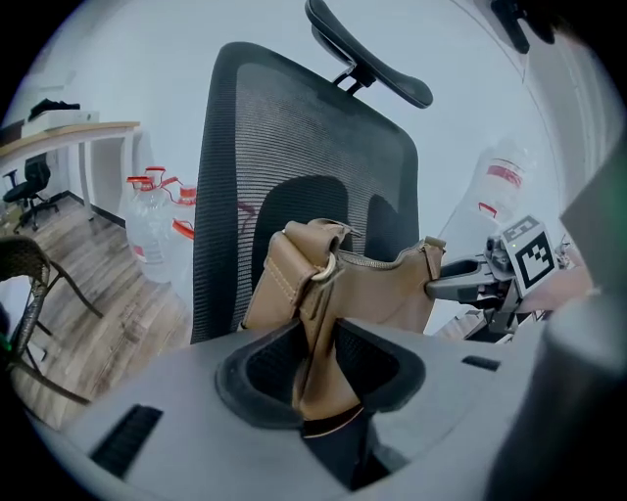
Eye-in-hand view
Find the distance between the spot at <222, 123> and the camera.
0.123 meters
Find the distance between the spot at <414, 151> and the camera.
0.345 meters
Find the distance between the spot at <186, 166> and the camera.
0.391 meters
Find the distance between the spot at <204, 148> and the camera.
0.111 meters
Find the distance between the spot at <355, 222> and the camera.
0.225 meters
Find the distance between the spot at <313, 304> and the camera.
0.101 meters
